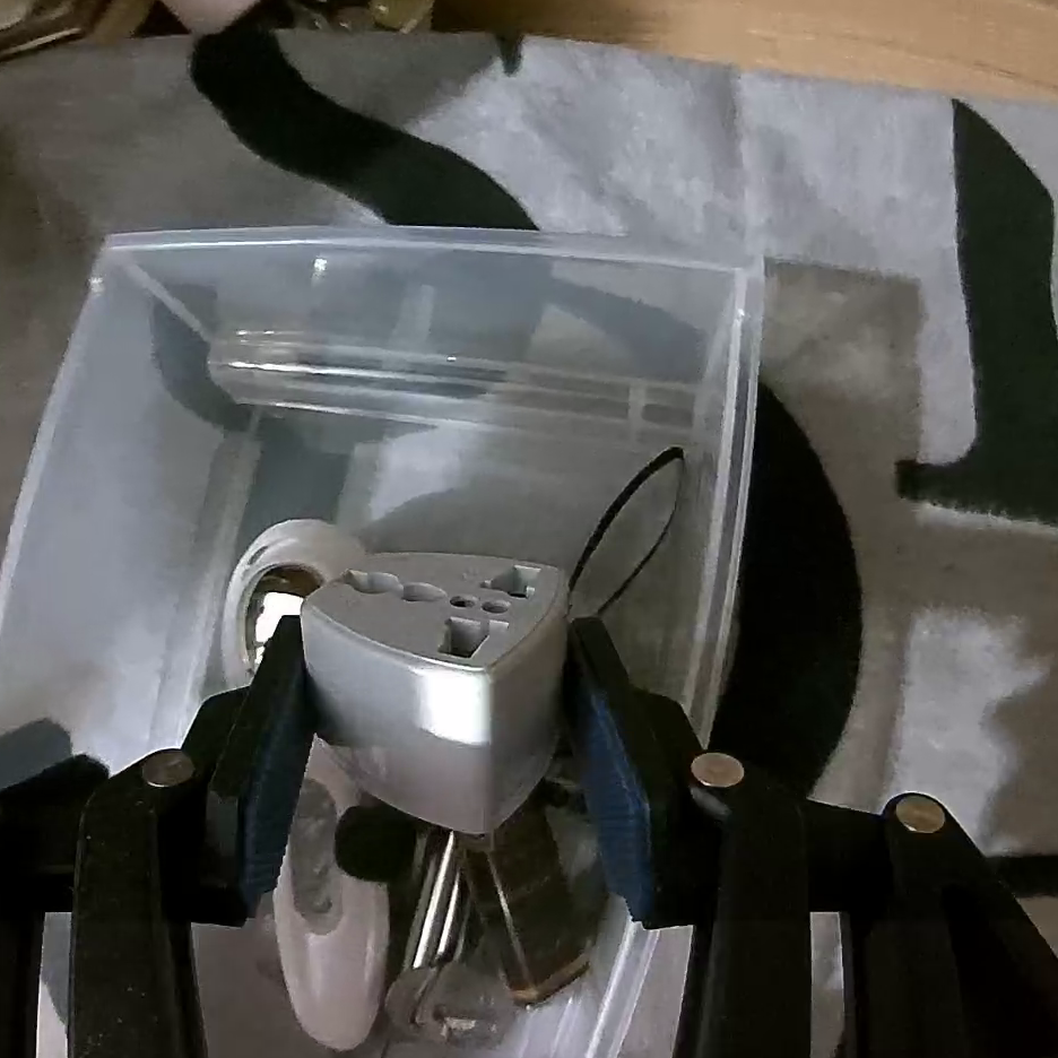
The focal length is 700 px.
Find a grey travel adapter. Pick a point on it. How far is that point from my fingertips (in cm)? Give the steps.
Where the fingertips would meet: pixel (443, 660), depth ≈ 12.9 cm
Grey travel adapter: pixel (442, 679), depth ≈ 9.1 cm
Forward = object depth − fingertip depth = 9.1 − 12.9 = -3.8 cm
Right of the fingertips ≈ 0.0 cm
Down from the fingertips ≈ -0.8 cm
Total distance = √(forward² + right² + down²) = √((-3.8)² + 0.0² + (-0.8)²) = 3.9 cm
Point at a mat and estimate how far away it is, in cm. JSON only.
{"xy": [1017, 352], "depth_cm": 16.7}
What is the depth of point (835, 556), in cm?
16.9
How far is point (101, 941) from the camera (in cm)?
4.9
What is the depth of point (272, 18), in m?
0.203
